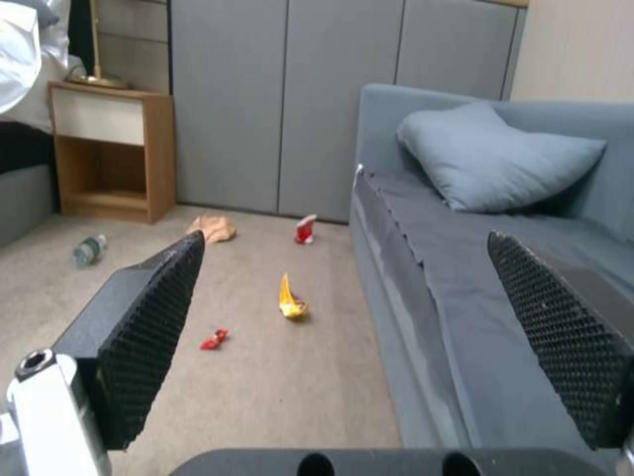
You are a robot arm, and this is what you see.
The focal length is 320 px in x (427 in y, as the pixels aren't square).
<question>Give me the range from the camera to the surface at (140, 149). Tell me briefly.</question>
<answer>Somewhere near 5.4 feet.</answer>
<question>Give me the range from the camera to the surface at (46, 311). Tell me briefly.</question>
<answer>Somewhere near 2.9 feet.</answer>
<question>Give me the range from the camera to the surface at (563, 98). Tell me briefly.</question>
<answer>Somewhere near 4.2 feet.</answer>
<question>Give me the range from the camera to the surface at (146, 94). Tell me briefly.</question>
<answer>Somewhere near 4.5 feet.</answer>
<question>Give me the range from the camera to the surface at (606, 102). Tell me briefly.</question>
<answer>Somewhere near 3.5 feet.</answer>
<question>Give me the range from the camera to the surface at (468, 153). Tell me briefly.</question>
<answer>Somewhere near 3.4 feet.</answer>
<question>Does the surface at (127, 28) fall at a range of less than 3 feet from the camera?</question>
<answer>No</answer>
